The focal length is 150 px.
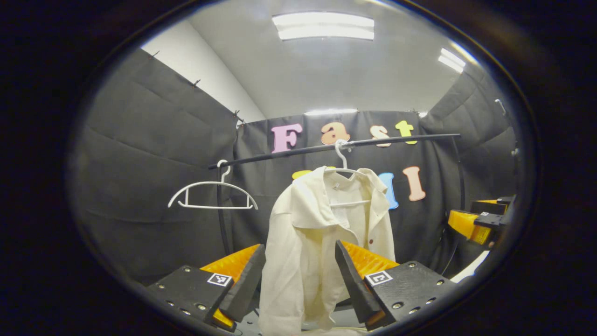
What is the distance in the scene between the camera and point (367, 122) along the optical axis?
1098 millimetres

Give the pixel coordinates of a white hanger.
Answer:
[343, 161]

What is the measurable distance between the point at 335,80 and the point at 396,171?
2.251m

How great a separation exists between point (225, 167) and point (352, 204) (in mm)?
495

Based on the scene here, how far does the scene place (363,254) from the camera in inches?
4.10

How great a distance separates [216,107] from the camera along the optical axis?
1.162m

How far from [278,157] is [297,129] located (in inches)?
34.02

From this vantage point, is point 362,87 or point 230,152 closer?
point 230,152

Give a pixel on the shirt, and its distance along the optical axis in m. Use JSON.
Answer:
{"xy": [322, 233], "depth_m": 0.300}

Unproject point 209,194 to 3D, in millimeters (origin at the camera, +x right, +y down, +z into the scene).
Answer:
(-629, 198, 912)

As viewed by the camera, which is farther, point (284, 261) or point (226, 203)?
point (226, 203)

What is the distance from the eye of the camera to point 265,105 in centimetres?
295.2

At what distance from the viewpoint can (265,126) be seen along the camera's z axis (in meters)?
1.351

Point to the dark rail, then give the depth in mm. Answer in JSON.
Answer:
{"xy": [289, 153], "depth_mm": 469}

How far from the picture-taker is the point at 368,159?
993 millimetres

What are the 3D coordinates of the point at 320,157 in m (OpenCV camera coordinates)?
(0.164, -0.108, 1.097)

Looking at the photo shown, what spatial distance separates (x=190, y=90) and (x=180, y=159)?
71.7 cm

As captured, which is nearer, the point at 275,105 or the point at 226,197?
the point at 226,197

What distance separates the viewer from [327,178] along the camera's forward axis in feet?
1.280

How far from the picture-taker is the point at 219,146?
3.716ft
